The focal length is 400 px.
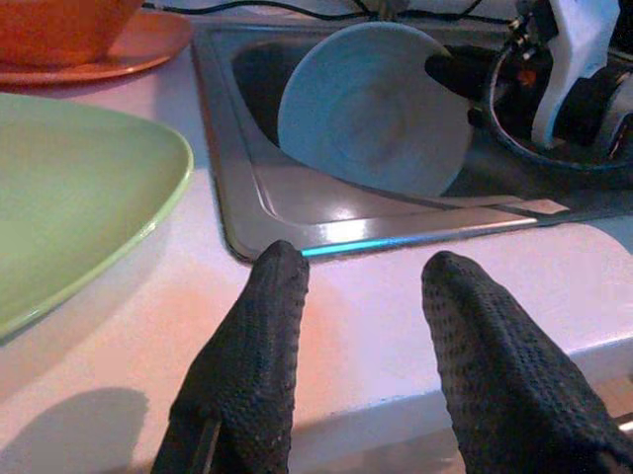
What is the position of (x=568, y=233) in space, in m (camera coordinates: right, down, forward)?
(0.135, -0.005, 0.213)

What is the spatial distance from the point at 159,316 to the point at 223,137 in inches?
5.32

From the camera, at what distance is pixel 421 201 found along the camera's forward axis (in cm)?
21.7

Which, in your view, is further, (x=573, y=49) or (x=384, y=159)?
(x=384, y=159)

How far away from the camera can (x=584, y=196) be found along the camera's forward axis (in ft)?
0.771

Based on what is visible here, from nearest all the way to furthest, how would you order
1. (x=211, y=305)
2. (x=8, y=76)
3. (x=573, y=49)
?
(x=211, y=305)
(x=573, y=49)
(x=8, y=76)

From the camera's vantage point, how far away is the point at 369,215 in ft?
0.669

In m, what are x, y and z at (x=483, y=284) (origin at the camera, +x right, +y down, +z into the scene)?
(0.033, 0.009, 0.079)

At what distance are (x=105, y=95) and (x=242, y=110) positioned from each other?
0.315 ft

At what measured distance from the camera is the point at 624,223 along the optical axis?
225 millimetres

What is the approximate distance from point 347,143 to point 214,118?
12.6 cm

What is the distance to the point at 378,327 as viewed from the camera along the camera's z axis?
0.502 feet

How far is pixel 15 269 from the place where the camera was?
15.1 cm

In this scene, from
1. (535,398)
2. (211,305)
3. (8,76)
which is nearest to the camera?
(535,398)

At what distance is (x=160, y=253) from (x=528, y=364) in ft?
0.489

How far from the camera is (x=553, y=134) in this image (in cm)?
24.0

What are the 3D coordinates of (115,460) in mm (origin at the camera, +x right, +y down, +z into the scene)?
(-56, 61, 111)

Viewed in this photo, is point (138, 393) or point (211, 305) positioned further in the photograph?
point (211, 305)

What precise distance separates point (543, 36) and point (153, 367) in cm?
24.5

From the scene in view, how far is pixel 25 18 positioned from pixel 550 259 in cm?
34.9

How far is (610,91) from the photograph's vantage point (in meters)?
0.212

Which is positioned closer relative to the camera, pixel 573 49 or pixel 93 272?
pixel 93 272

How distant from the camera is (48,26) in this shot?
27.1cm
